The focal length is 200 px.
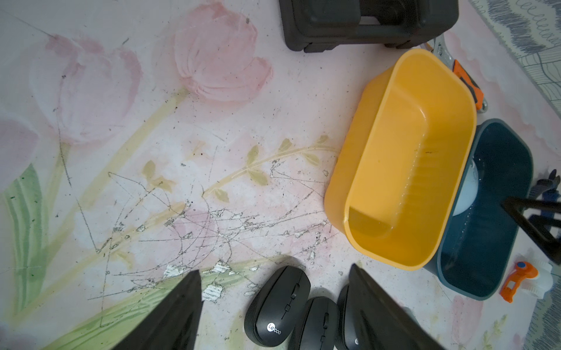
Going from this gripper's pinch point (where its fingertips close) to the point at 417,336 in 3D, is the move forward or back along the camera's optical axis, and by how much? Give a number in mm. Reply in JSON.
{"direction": "back", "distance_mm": 39}

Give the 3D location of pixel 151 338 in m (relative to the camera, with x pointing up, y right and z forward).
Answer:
(-0.048, -0.039, 0.060)

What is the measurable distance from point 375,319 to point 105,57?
0.291 metres

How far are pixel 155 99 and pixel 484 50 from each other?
569mm

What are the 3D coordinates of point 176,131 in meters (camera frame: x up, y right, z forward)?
(0.042, -0.113, 0.220)

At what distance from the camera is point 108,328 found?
207 mm

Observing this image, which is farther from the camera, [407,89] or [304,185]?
[407,89]

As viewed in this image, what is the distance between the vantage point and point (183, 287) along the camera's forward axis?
0.082m

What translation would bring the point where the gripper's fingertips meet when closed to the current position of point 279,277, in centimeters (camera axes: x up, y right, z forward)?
(-7.4, 0.2, 15.0)

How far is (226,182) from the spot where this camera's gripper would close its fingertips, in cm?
16.0

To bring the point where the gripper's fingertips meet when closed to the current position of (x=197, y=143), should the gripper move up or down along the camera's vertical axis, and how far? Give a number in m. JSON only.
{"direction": "up", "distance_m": 0.081}

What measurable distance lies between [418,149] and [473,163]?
10.3 centimetres

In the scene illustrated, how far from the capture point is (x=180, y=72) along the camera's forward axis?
0.219m

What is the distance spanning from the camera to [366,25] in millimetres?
238

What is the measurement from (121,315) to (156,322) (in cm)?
21.7

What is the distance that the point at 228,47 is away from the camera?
23.3 centimetres

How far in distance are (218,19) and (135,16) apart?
0.084 metres

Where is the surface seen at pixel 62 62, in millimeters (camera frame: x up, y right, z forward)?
(98, -206, 187)

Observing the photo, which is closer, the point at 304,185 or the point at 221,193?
the point at 221,193

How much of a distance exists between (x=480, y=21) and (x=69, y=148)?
66.0cm

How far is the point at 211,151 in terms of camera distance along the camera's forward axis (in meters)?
0.232

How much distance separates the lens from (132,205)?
21.0 centimetres

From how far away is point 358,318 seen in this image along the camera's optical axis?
0.087m

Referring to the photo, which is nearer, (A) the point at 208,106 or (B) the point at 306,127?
(A) the point at 208,106

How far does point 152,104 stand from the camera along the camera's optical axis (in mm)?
211
